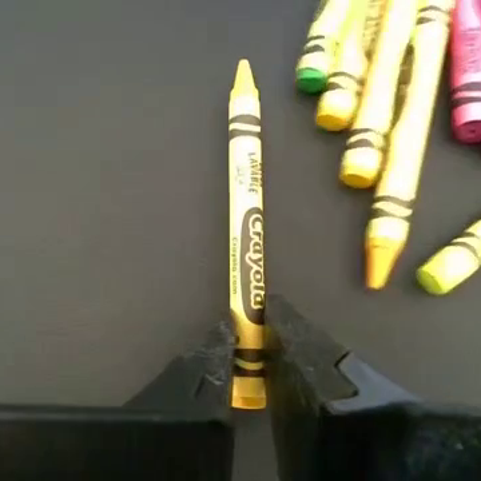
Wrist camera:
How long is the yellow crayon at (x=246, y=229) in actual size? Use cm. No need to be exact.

9

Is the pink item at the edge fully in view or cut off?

Cut off

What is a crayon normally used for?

It is normally used for drawing and colouring.

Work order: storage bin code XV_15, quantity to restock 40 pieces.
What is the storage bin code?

The storage bin code is XV_15.

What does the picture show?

A dark gripper is positioned around a yellow Crayola crayon on a dark surface, with several other crayons lying to the upper right.

